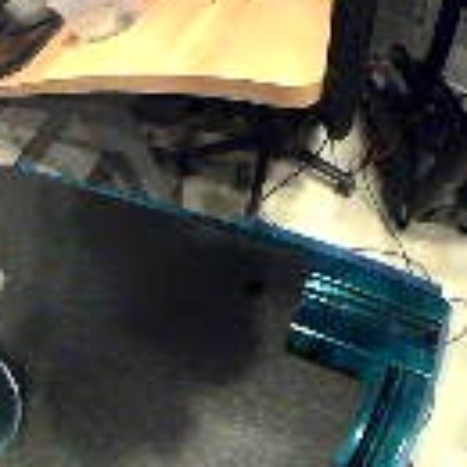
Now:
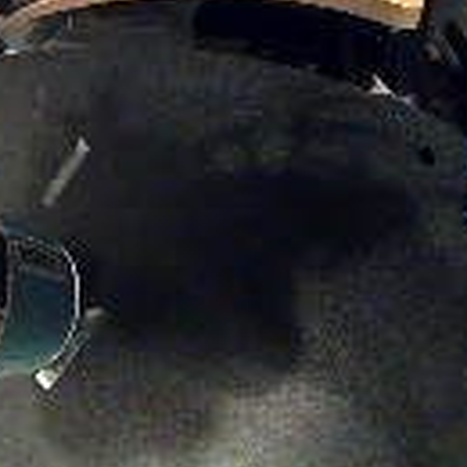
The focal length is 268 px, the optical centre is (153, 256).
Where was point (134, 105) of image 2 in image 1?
[36, 243]
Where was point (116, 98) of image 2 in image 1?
[25, 233]
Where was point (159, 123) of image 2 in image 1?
[51, 263]
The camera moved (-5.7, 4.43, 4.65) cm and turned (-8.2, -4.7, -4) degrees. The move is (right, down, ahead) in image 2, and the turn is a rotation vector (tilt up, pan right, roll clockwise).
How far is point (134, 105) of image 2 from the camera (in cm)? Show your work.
In image 1: (36, 243)
Lens distortion: too large to triangulate
Depth ≈ 14.1 cm
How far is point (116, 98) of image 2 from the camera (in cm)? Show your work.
In image 1: (25, 233)
Lens distortion: too large to triangulate
Depth ≈ 14.9 cm
